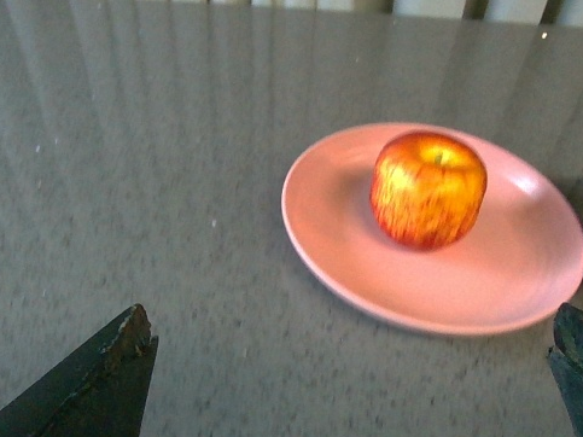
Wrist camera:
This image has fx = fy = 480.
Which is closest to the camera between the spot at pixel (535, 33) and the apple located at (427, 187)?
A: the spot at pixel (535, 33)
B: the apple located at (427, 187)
B
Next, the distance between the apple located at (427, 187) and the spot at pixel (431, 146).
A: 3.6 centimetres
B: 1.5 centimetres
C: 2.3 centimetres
A
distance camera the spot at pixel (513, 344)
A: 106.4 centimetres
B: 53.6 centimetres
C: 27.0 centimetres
C
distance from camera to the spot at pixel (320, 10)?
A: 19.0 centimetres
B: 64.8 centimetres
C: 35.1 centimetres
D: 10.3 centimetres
B
